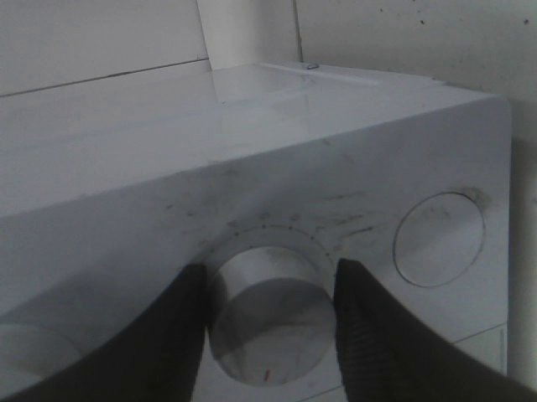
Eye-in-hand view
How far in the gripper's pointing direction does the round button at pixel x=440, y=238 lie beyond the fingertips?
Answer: 2.8 centimeters.
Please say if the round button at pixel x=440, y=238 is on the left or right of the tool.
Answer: Right.
